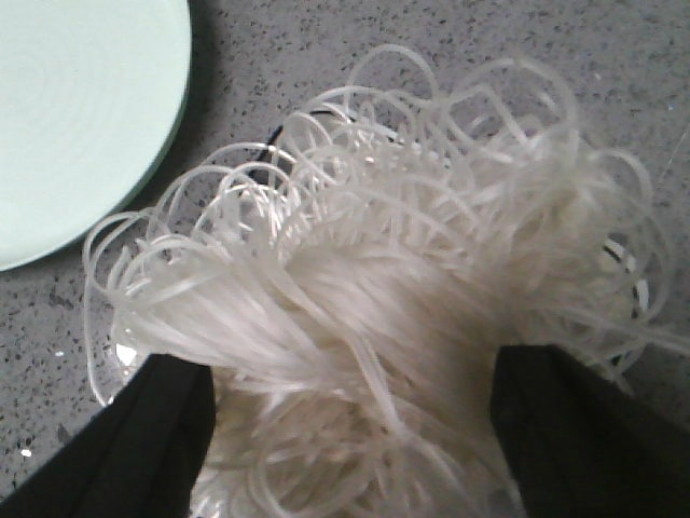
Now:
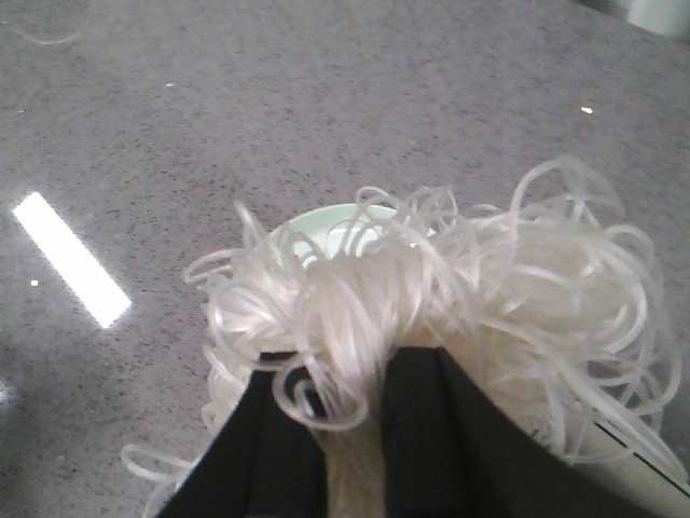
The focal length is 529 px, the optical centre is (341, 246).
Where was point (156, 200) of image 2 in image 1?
out of view
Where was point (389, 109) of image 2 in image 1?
out of view
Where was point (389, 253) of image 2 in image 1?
moved
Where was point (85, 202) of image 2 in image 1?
out of view
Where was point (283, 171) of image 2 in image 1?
out of view
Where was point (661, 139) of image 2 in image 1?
out of view
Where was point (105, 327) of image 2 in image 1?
out of view
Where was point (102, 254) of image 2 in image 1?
out of view
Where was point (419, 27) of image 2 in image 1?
out of view
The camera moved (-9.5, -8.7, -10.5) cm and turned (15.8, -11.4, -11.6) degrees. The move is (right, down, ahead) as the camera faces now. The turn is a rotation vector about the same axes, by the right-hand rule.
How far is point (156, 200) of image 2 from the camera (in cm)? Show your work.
Match in image 1: out of view, so can't triangulate
Estimated depth ≈ 48.5 cm
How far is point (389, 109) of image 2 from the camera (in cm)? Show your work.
Match in image 1: out of view, so can't triangulate
Estimated depth ≈ 48.0 cm
